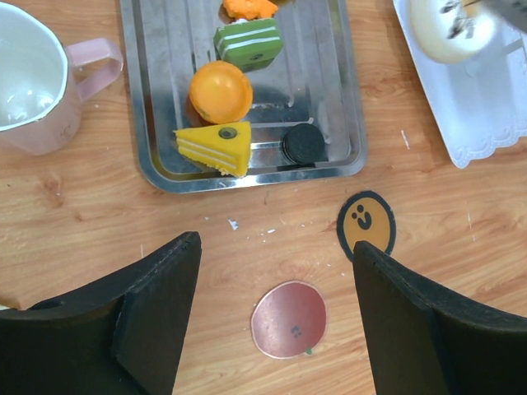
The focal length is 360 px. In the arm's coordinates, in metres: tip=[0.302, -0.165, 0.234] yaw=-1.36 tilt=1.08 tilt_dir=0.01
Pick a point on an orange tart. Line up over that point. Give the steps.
Orange tart: at (220, 90)
Spot straight below the gripper: (200, 253)
Offset right in the image ≈ 0.005 m
Offset up in the image ≈ 0.155 m
Image right, in the arm's axes = (cos(yaw), sin(yaw)) = (cos(-1.36), sin(-1.36)) = (0.209, -0.978)
Image up, in the arm's axes = (-sin(yaw), cos(yaw)) = (0.978, 0.209)
Move = offset right × image right + offset up × image up = 0.005 × (0.209, -0.978) + 0.155 × (0.978, 0.209) = (0.153, 0.028) m
New position = tip + move = (0.302, -0.165) + (0.153, 0.028) = (0.455, -0.137) m
Distance to move = √(0.153² + 0.028²) = 0.156 m
Lined up before moving (within 0.02 m)? 0.156 ≥ 0.02, so no
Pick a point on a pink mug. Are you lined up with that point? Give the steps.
Pink mug: at (5, 74)
Spot straight below the gripper: (200, 253)
Offset right in the image ≈ -0.168 m
Offset up in the image ≈ 0.136 m
Image right, in the arm's axes = (cos(yaw), sin(yaw)) = (cos(-1.36), sin(-1.36)) = (0.209, -0.978)
Image up, in the arm's axes = (-sin(yaw), cos(yaw)) = (0.978, 0.209)
Move = offset right × image right + offset up × image up = -0.168 × (0.209, -0.978) + 0.136 × (0.978, 0.209) = (0.098, 0.193) m
New position = tip + move = (0.302, -0.165) + (0.098, 0.193) = (0.400, 0.028) m
Distance to move = √(0.098² + 0.193²) = 0.216 m
Lined up (within 0.02 m)? 0.216 ≥ 0.02, so no
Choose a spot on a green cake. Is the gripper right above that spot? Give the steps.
Green cake: at (249, 41)
Spot straight below the gripper: (200, 253)
Offset right in the image ≈ 0.033 m
Offset up in the image ≈ 0.215 m
Image right, in the arm's axes = (cos(yaw), sin(yaw)) = (cos(-1.36), sin(-1.36)) = (0.209, -0.978)
Image up, in the arm's axes = (-sin(yaw), cos(yaw)) = (0.978, 0.209)
Move = offset right × image right + offset up × image up = 0.033 × (0.209, -0.978) + 0.215 × (0.978, 0.209) = (0.217, 0.013) m
New position = tip + move = (0.302, -0.165) + (0.217, 0.013) = (0.519, -0.152) m
Distance to move = √(0.217² + 0.013²) = 0.217 m
Lined up (within 0.02 m)? 0.217 ≥ 0.02, so no
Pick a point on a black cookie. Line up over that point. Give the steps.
Black cookie: at (304, 144)
Spot straight below the gripper: (200, 253)
Offset right in the image ≈ 0.104 m
Offset up in the image ≈ 0.121 m
Image right, in the arm's axes = (cos(yaw), sin(yaw)) = (cos(-1.36), sin(-1.36)) = (0.209, -0.978)
Image up, in the arm's axes = (-sin(yaw), cos(yaw)) = (0.978, 0.209)
Move = offset right × image right + offset up × image up = 0.104 × (0.209, -0.978) + 0.121 × (0.978, 0.209) = (0.140, -0.076) m
New position = tip + move = (0.302, -0.165) + (0.140, -0.076) = (0.442, -0.241) m
Distance to move = √(0.140² + (-0.076)²) = 0.159 m
Lined up before moving (within 0.02 m)? 0.159 ≥ 0.02, so no
